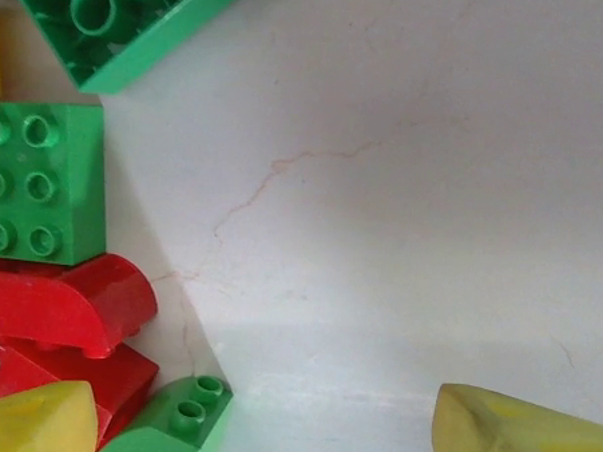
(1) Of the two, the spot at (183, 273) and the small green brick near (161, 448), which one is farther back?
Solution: spot at (183, 273)
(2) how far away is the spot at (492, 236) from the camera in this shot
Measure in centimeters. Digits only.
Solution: 14.8
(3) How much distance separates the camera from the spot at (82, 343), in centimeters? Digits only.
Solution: 14.2
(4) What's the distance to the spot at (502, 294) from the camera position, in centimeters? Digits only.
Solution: 15.1
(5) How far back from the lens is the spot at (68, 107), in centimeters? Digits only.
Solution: 14.3
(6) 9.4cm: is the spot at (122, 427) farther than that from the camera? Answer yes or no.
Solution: Yes.
